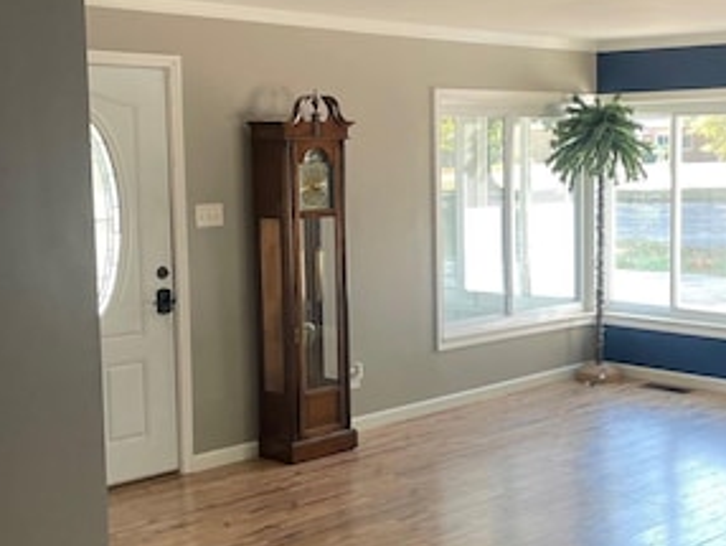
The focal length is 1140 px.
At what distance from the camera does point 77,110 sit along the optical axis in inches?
160

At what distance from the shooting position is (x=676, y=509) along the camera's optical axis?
17.2 ft

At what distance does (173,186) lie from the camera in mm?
5985

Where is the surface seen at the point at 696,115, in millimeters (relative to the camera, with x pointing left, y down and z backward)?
(-2346, -1109, -7806)

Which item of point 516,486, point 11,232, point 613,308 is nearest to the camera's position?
point 11,232

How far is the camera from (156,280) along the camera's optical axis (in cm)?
597

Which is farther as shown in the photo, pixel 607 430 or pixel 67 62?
pixel 607 430

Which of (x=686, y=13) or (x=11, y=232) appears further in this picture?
(x=686, y=13)

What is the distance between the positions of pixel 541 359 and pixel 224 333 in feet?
9.15

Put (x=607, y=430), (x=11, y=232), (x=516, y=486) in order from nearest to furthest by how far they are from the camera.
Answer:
(x=11, y=232) → (x=516, y=486) → (x=607, y=430)

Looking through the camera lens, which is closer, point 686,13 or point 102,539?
point 102,539

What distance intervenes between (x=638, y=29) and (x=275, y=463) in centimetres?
357

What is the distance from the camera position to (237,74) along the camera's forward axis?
6216 millimetres

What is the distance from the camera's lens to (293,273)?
6239mm

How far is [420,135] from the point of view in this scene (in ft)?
23.5

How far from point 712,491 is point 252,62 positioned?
130 inches

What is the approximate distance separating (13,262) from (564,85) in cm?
510

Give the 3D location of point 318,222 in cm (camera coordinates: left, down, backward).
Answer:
(24, -28, -638)

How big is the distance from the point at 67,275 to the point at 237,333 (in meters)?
2.23

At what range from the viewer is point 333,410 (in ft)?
21.0

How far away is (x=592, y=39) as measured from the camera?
806 centimetres

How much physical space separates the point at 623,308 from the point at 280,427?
327 centimetres

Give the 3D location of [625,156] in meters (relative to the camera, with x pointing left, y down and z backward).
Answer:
(-1.82, -0.81, -7.73)
